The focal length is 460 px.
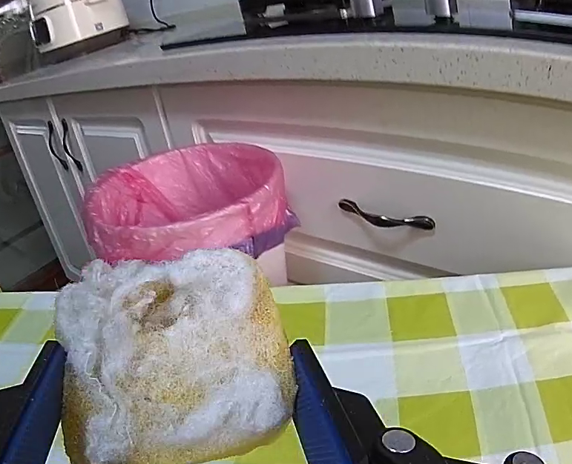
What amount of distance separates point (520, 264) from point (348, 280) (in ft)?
0.838

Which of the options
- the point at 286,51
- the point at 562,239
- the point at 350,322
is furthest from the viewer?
the point at 286,51

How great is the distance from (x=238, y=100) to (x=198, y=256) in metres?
0.509

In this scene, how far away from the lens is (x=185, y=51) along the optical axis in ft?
1.986

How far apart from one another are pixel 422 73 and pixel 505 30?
0.115 meters

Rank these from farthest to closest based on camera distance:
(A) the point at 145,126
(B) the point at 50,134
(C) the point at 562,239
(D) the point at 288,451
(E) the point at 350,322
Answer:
(B) the point at 50,134 → (A) the point at 145,126 → (C) the point at 562,239 → (E) the point at 350,322 → (D) the point at 288,451

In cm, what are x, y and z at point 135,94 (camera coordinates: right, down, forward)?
(-24.5, -23.4, 71.4)

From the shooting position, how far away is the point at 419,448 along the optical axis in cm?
7.9

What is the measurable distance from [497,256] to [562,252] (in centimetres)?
8.1

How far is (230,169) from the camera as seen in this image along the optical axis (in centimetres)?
63.1

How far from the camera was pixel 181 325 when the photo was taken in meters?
0.108

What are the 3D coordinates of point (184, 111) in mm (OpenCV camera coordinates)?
(-151, -186, 673)

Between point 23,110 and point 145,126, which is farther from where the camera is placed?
point 23,110

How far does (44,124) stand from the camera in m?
0.973

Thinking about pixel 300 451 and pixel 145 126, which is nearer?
pixel 300 451

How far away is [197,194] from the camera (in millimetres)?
658

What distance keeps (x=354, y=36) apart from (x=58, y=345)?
1.532 feet

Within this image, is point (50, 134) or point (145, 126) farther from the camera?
point (50, 134)

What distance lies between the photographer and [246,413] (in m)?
0.101

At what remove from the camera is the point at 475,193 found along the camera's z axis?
0.469m

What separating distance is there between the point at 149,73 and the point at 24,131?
2.160 feet

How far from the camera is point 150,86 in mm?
682

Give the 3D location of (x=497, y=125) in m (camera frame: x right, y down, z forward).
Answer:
(0.216, -0.103, 0.415)
